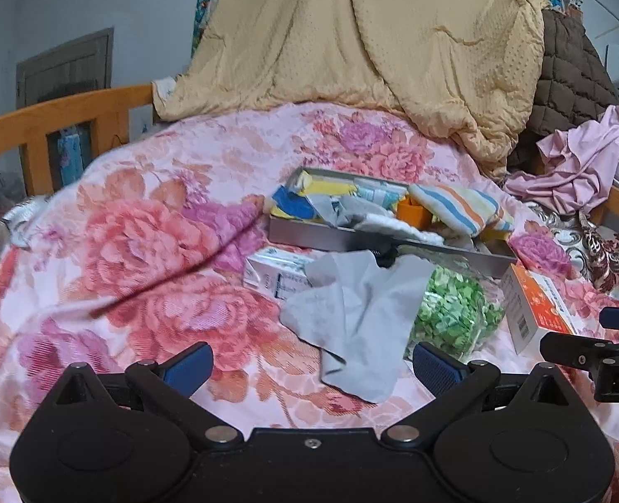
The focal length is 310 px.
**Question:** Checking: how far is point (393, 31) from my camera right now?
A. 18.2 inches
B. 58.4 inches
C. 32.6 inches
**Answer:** C

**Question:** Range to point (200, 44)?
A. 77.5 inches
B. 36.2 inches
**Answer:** B

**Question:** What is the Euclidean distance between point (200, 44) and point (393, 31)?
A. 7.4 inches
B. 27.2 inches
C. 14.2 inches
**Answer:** B

